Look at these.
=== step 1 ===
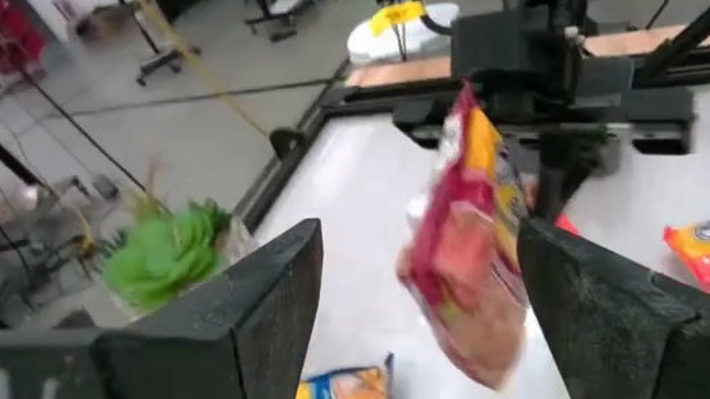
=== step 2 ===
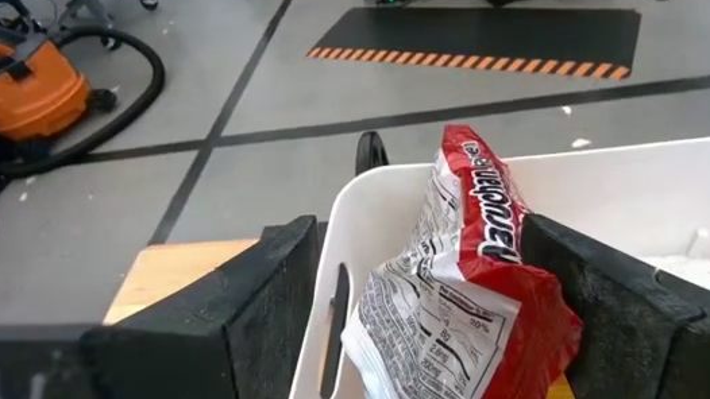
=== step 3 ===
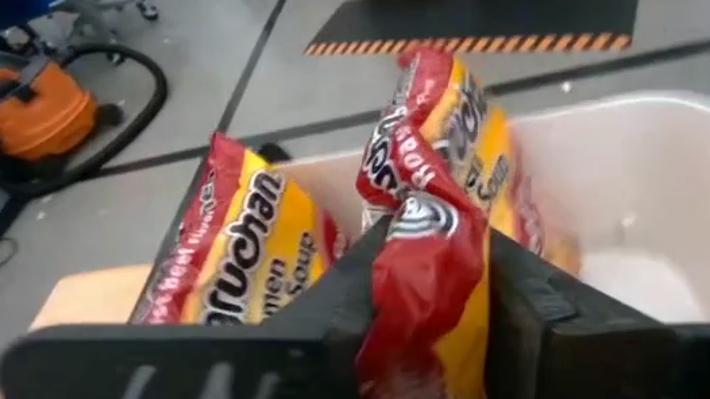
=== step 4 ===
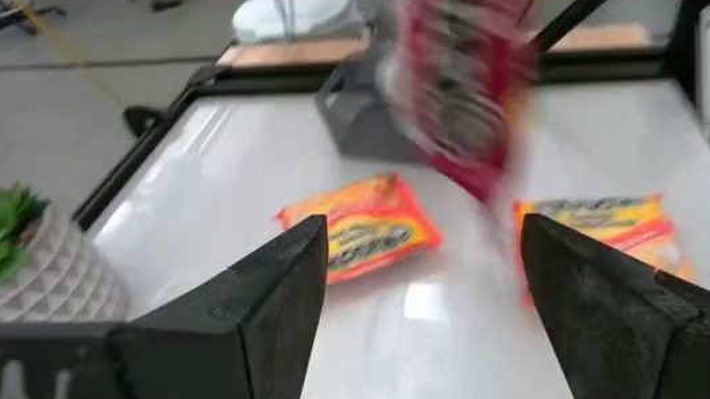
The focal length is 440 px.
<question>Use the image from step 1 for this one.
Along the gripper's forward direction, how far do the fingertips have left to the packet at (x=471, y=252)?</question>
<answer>approximately 0.062m</answer>
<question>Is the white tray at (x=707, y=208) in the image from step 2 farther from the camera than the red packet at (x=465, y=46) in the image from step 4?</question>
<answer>yes</answer>
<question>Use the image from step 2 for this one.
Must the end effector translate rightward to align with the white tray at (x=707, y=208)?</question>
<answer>yes</answer>
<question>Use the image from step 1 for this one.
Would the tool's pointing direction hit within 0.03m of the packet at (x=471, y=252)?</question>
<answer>no</answer>
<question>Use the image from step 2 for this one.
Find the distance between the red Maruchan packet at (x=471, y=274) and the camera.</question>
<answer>approximately 0.098m</answer>
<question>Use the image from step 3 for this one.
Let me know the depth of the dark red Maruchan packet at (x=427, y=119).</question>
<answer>approximately 0.101m</answer>
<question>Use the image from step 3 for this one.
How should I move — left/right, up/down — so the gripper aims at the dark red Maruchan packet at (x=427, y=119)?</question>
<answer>left 0.001m, then up 0.030m</answer>
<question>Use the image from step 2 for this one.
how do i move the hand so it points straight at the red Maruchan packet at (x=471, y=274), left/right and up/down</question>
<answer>right 0.009m, then down 0.002m</answer>
